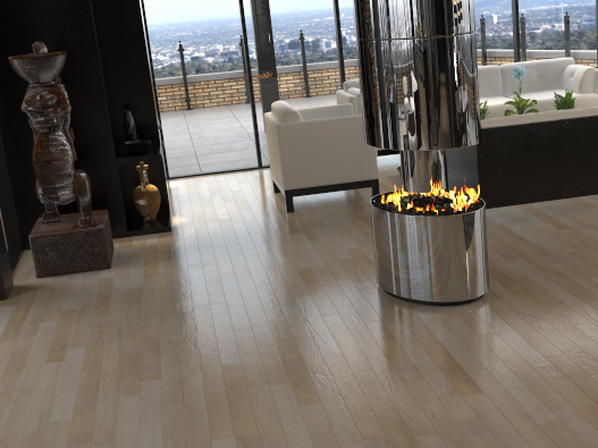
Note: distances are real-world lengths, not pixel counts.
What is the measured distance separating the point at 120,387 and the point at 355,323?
132cm

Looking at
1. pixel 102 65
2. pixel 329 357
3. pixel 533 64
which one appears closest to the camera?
pixel 329 357

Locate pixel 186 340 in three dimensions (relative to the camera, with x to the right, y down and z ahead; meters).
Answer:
(-0.61, 0.64, 5.51)

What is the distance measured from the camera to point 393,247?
5.73 m

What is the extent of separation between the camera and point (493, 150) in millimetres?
7029

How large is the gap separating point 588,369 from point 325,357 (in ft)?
4.29

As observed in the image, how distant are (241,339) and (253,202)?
3754mm

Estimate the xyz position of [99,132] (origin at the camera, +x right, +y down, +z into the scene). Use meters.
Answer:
(-1.54, -0.71, 8.01)

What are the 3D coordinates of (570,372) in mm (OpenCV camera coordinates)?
(1239, 678, 4470)

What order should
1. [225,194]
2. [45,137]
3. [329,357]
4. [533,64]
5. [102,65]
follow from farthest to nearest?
[533,64]
[225,194]
[102,65]
[45,137]
[329,357]

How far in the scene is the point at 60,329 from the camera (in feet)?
19.6

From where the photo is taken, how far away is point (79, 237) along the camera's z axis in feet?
23.6

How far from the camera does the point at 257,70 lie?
10.7 meters

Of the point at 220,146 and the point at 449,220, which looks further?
the point at 220,146

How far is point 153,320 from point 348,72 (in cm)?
553

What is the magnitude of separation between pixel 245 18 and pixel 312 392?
668cm

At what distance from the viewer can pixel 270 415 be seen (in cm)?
438

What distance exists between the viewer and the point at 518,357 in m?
4.72

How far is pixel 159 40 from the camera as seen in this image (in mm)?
10502

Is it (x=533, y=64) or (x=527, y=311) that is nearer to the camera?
(x=527, y=311)

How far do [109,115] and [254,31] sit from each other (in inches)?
116

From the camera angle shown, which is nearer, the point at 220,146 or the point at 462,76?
the point at 462,76

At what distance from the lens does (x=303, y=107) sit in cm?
1084
